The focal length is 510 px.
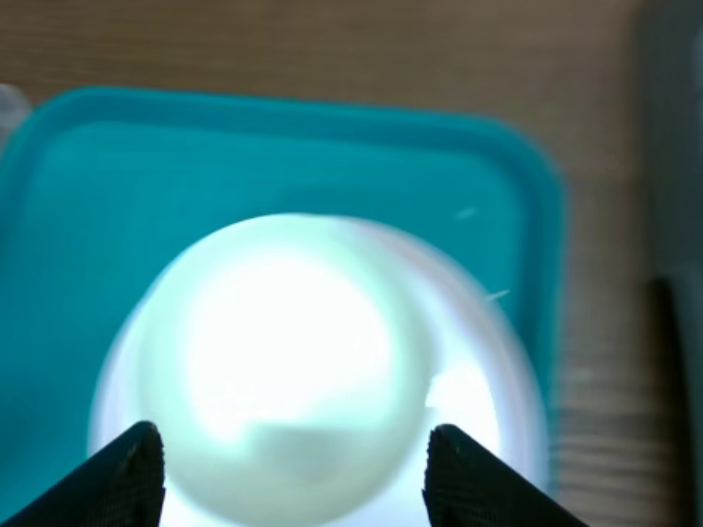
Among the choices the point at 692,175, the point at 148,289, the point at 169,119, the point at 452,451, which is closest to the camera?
the point at 452,451

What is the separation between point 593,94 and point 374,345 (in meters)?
0.178

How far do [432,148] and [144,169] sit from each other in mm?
161

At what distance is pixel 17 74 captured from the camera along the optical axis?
308 mm

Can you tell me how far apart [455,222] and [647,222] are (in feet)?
0.285

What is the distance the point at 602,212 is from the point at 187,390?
0.713 ft

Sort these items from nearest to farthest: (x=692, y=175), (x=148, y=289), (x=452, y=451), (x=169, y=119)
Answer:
1. (x=452, y=451)
2. (x=692, y=175)
3. (x=148, y=289)
4. (x=169, y=119)

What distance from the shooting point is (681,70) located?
9.38 inches

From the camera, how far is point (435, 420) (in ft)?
0.746

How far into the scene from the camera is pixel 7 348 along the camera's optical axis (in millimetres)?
249

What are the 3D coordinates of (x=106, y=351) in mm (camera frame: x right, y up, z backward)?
(-126, -45, -246)

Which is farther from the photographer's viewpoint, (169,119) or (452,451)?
(169,119)

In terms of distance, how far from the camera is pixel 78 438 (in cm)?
23.3

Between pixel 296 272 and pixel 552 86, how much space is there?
171 millimetres

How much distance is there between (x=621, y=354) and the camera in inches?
9.35

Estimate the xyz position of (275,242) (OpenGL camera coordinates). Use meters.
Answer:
(-0.036, 0.010, -0.234)

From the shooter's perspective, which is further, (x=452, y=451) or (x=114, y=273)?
(x=114, y=273)

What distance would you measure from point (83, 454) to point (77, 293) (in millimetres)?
83

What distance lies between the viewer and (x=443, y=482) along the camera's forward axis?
0.288 feet

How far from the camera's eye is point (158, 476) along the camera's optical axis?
0.090 meters

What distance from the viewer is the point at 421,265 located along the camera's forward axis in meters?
0.240

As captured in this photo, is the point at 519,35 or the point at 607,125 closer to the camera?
the point at 607,125

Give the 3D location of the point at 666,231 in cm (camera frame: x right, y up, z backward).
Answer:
(13.6, 1.4, -23.6)
